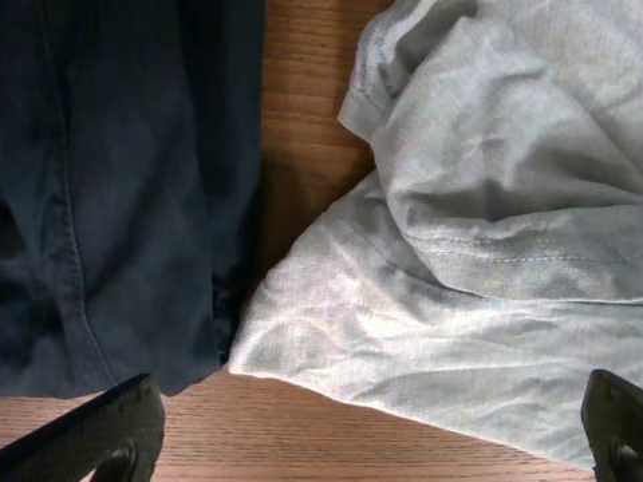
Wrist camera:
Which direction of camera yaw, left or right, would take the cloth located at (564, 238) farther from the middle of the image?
left
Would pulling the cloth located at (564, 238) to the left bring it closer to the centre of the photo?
yes
